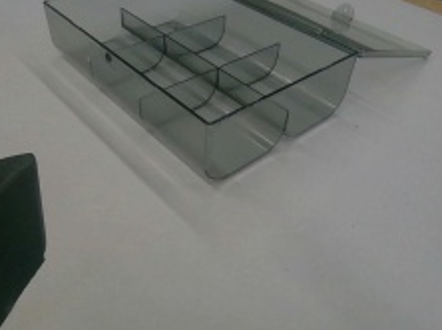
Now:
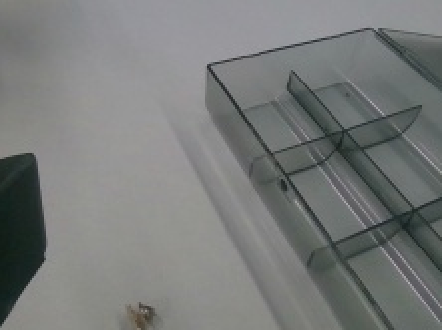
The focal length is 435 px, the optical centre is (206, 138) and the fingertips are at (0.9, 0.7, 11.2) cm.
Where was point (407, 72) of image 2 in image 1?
out of view
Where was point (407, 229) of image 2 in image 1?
[222, 91]
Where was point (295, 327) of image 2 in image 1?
[140, 162]
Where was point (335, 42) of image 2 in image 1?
out of view
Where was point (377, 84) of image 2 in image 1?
[196, 15]
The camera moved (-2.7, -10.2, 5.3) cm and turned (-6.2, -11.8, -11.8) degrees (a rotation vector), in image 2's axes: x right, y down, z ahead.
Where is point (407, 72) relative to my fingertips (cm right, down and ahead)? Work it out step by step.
Match in image 1: out of view, so can't triangulate
Depth by eye ≈ 27.5 cm
Right of the camera = (x − centre x) × depth / focal length = (407 − 206) × 27.5 / 435 = 12.7 cm
Down from the camera = (y − centre y) × depth / focal length = (72 − 138) × 27.5 / 435 = -4.2 cm
Offset = (right, down, depth) − fingertips = (12.7, -4.2, 27.5) − (0.9, 0.7, 11.2) = (11.8, -4.9, 16.3) cm
If I closed now, would that point be between the fingertips? no
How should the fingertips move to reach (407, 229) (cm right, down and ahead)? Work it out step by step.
Match in image 1: (222, 91)
Lens distortion: small
Corrected for the turn = (222, 91) rotated by (6.2, 11.8, 11.8) degrees = (329, 55)
Parallax in y = 55 − 229 = -174 px
Pixels from centre = 55 − 138 = -83 px
Depth = (focal length × move down − pixels from centre × move ahead) / parallax = (435 × (-10.2) − (-83) × 5.3) / (-174) = (-4437 − (-439.9)) / (-174) = -3997.1 / (-174) = 23.0 cm
Right of the camera = (x − centre x) × depth / focal length = (407 − 206) × 23.0 / 435 = 10.6 cm
Down from the camera = (y − centre y) × depth / focal length = (229 − 138) × 23.0 / 435 = 4.8 cm
Offset = (right, down, depth) − fingertips = (10.6, 4.8, 23.0) − (0.9, 0.7, 11.2) = (9.7, 4.1, 11.8) cm
If I closed now, would that point be between the fingertips? no
